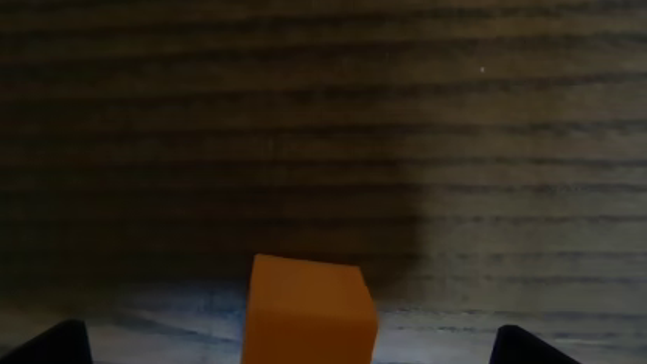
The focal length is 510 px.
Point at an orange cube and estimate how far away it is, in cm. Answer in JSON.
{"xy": [304, 339], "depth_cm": 9.7}
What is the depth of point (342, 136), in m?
0.12
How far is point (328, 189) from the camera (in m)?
0.12
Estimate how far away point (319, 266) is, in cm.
11.9
